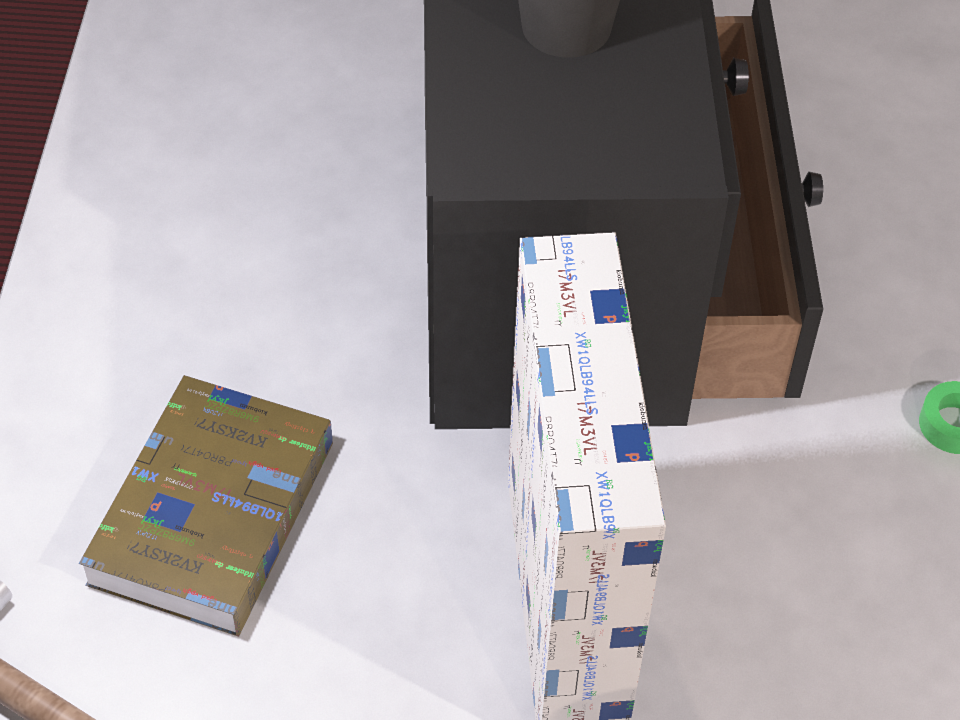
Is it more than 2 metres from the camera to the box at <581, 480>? no
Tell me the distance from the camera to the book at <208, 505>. around 1.34 metres
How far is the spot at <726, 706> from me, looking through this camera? around 1.29 metres
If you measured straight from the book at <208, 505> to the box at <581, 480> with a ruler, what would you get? around 0.37 metres
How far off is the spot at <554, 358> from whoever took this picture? around 1.12 metres
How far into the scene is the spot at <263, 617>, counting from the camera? around 1.32 metres
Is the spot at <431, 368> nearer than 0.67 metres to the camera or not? no
